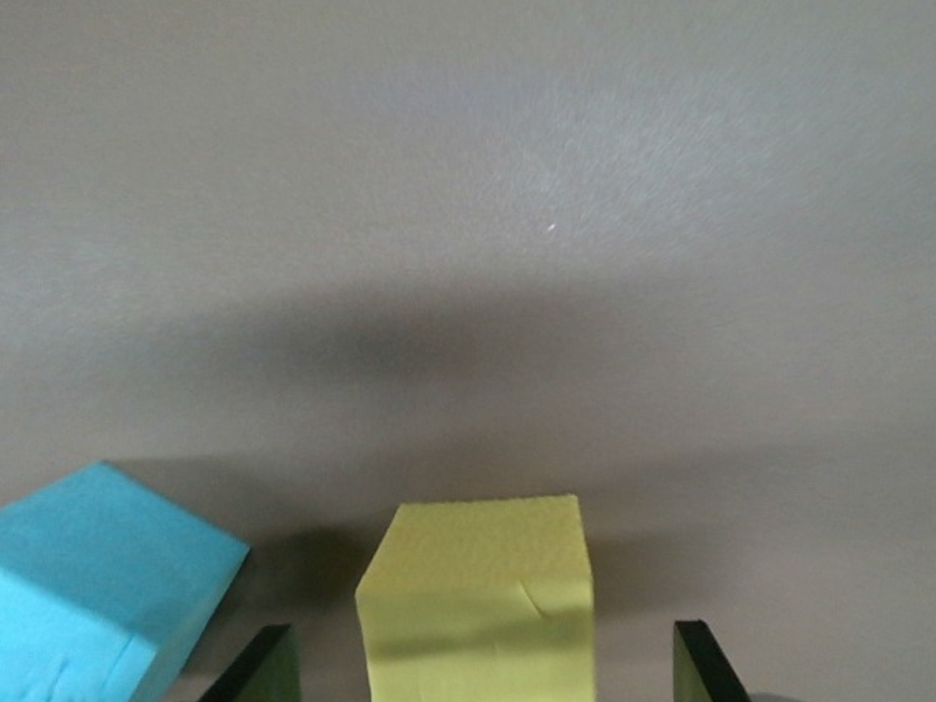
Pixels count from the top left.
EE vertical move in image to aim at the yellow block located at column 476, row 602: up
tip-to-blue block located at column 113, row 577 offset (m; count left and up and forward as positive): (0.107, 0.008, 0.017)
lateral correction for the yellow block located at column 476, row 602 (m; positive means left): 0.002
